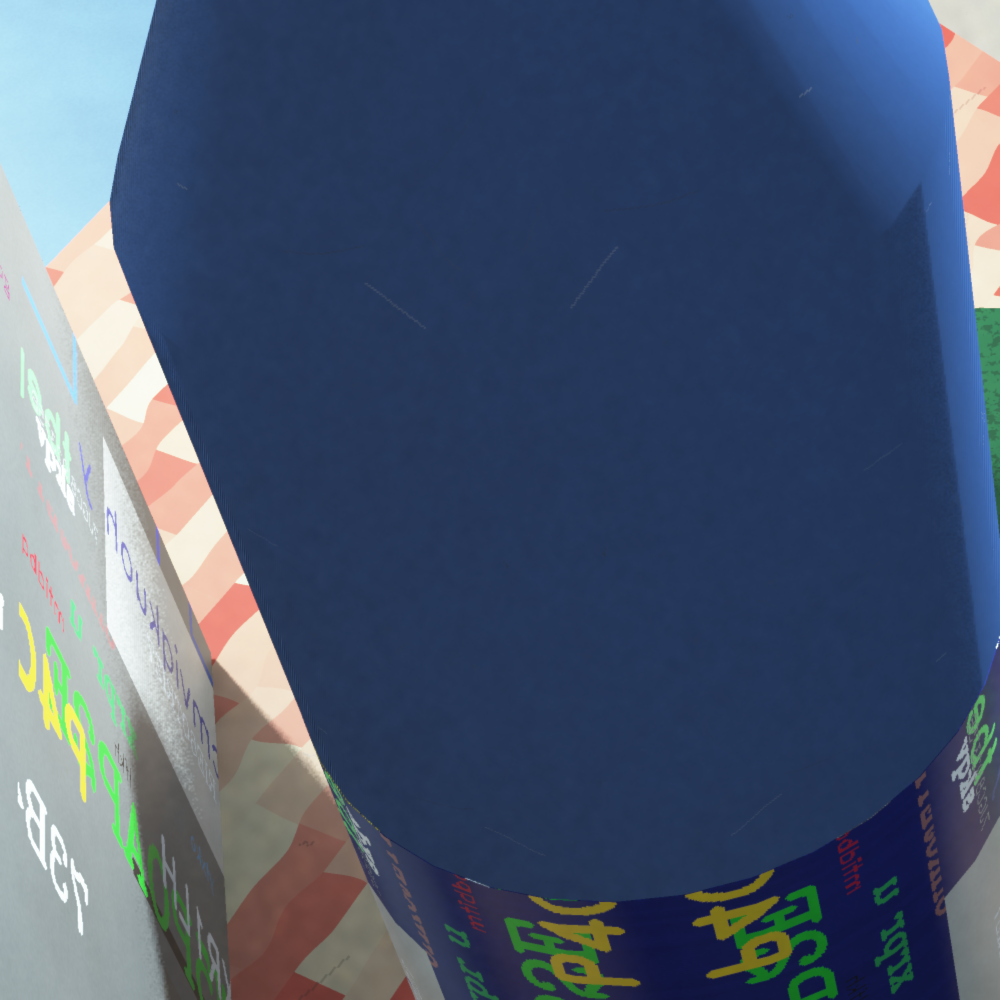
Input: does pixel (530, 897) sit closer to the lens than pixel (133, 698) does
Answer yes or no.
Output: Yes.
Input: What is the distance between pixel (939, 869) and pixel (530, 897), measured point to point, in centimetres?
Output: Around 5.1 cm.
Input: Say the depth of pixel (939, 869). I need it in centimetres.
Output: Around 32.8 cm.
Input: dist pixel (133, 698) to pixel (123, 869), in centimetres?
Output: Around 4.5 cm.
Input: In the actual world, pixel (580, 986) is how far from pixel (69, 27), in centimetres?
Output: Around 46.3 cm.
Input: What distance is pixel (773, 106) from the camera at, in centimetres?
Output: Around 25.5 cm.
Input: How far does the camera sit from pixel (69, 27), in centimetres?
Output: Around 73.2 cm.
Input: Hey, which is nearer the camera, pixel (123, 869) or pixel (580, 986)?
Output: Pixel (580, 986).
